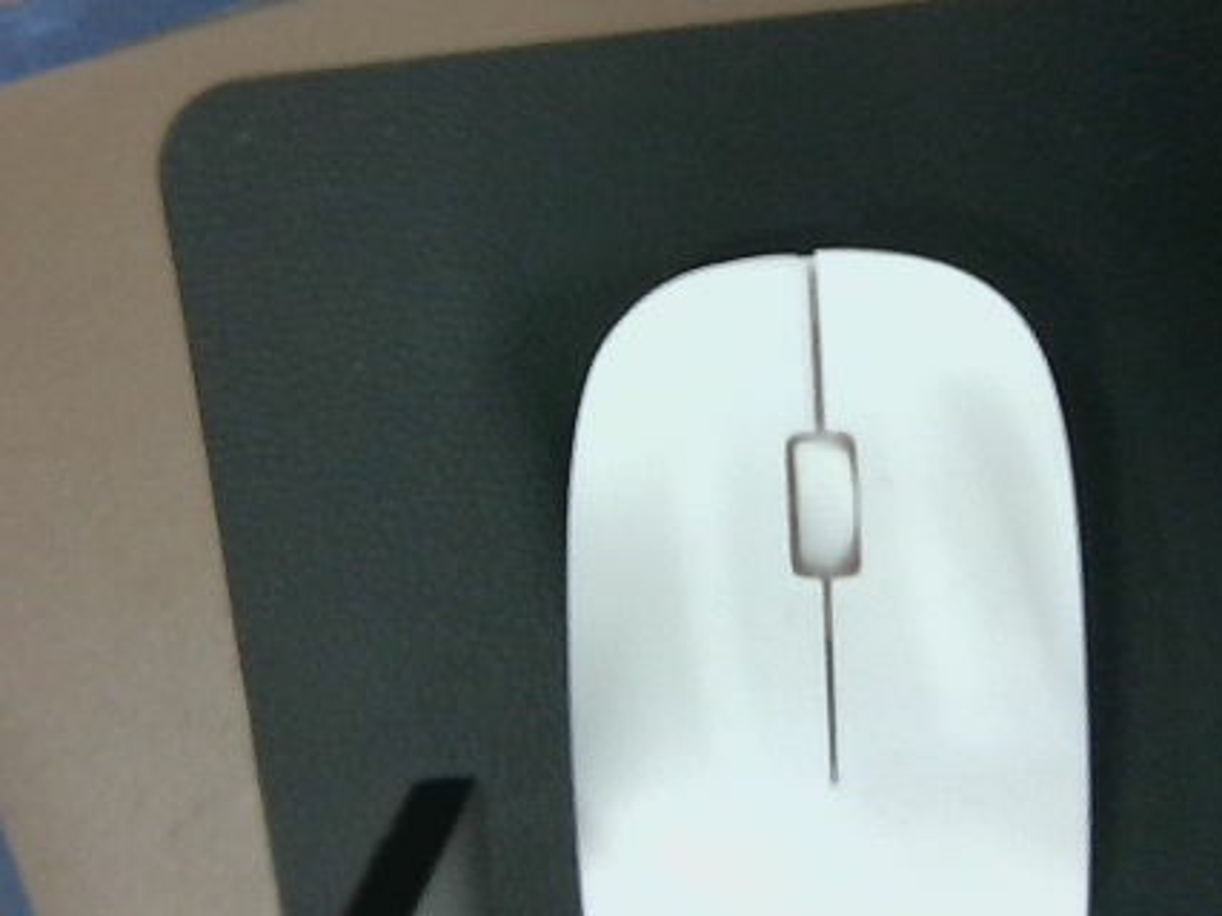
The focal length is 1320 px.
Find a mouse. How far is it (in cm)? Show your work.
Location: (831, 699)
Edges: (568, 628), (1083, 628)
Apparent size = 1083 - 568 = 515 px
Physical size ~ 6.1 cm
Distance from the camera = focal length * physical size / apparent size = 1320 * 6.1 / 515 = 15.6 cm
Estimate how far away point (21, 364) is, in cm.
16.5
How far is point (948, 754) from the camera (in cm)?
15.8
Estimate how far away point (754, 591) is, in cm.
15.6
